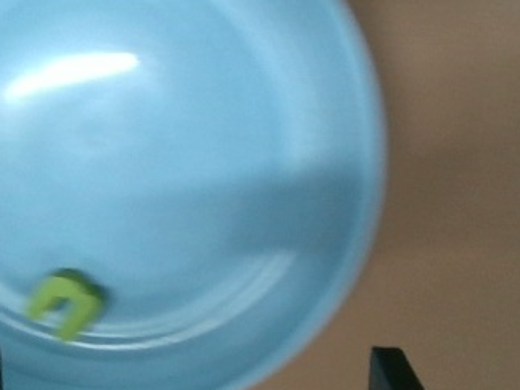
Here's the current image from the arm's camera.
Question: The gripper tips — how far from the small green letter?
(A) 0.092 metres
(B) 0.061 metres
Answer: (A)

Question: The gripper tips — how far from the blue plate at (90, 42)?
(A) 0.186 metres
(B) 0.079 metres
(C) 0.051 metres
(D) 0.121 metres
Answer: (D)

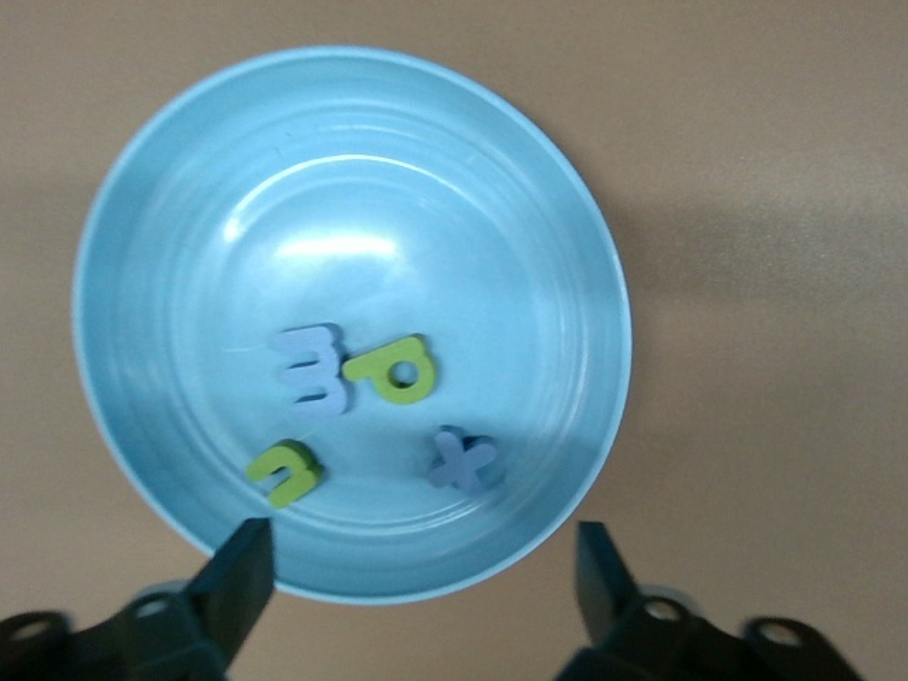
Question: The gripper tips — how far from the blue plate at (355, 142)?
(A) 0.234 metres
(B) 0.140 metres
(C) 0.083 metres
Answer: (B)

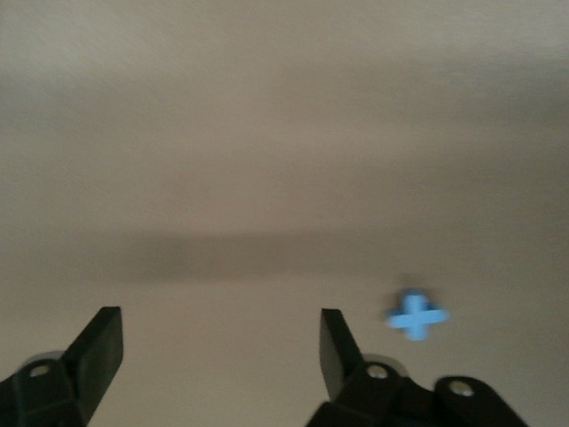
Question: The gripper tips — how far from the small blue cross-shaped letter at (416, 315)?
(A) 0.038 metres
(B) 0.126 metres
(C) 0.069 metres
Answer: (B)

